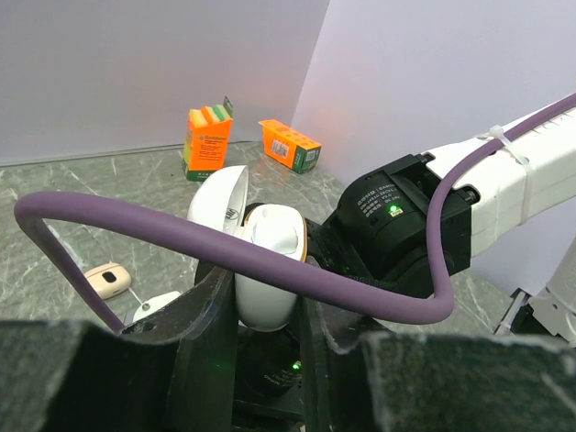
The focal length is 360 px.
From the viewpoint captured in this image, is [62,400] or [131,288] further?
[131,288]

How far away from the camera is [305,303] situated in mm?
93

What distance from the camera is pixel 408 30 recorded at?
2.552 feet

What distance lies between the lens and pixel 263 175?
838 mm

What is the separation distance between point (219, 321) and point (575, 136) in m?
0.24

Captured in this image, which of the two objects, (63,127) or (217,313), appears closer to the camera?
(217,313)

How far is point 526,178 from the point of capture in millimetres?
213

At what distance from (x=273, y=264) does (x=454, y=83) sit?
0.80 metres

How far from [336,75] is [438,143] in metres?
0.32

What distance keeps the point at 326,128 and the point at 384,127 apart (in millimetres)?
175

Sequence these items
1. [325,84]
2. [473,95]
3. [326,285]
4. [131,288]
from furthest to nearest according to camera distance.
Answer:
[325,84], [473,95], [131,288], [326,285]

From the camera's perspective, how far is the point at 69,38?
585mm

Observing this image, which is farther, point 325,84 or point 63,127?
point 325,84

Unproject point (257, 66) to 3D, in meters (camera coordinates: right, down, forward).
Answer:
(-0.074, -0.362, 0.871)

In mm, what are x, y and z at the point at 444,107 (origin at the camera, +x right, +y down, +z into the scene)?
(333, -230, 761)

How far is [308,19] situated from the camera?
2.910 ft

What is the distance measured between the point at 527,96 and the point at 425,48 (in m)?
0.23

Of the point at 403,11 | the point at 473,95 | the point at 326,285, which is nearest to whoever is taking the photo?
the point at 326,285

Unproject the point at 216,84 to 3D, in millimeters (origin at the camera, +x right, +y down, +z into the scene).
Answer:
(-163, -301, 826)

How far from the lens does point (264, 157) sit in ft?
3.02

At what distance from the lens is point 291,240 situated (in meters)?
0.12

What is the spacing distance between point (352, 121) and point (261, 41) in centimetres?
29.2

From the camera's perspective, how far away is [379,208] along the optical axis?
22.2cm
